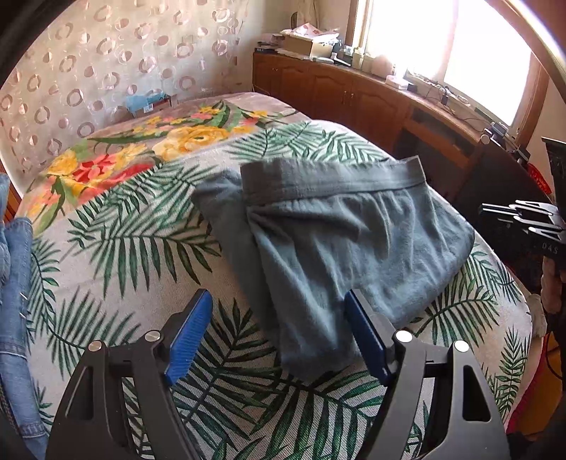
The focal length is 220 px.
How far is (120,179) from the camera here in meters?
0.590

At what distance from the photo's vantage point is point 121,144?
2.413 ft

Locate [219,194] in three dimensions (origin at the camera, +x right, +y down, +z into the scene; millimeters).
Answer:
(-41, -31, 148)

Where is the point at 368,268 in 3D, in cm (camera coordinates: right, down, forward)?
(5.8, 1.9, 13.0)

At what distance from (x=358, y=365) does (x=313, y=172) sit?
5.07 inches

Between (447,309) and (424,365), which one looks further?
(447,309)

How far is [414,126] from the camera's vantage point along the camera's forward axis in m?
0.863

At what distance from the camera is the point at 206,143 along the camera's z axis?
2.406 feet

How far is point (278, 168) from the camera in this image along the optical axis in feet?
0.433

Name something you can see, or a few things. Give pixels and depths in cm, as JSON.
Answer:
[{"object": "palm-leaf sheet", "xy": [134, 248], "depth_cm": 14.9}, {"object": "wooden sideboard", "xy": [371, 103], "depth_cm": 98.9}, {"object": "grey-blue pants", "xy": [346, 241], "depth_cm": 13.4}]

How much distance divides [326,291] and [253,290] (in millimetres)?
43

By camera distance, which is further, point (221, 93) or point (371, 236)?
point (221, 93)

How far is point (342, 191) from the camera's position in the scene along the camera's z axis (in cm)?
14.6

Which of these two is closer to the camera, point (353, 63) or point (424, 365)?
point (424, 365)

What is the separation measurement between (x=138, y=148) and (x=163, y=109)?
16.93 inches

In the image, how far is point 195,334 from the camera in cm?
8.8

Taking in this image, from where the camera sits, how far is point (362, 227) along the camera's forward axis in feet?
0.459

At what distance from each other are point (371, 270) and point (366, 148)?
0.217m
